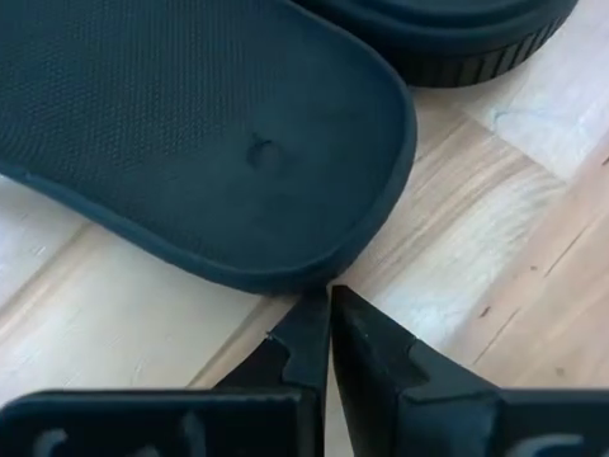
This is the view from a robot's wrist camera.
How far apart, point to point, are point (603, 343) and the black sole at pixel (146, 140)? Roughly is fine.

About 13 cm.

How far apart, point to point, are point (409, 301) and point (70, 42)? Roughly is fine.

About 12 cm.

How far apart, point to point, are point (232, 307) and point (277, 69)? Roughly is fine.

About 7 cm.

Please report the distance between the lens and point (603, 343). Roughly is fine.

About 11 cm.

